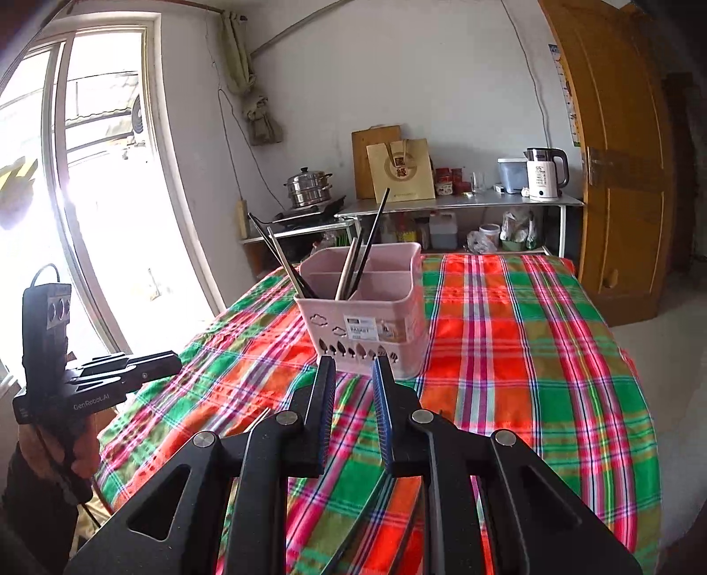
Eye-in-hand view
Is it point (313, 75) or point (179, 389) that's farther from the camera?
point (313, 75)
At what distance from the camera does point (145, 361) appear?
18.1 centimetres
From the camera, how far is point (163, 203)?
118.6 centimetres
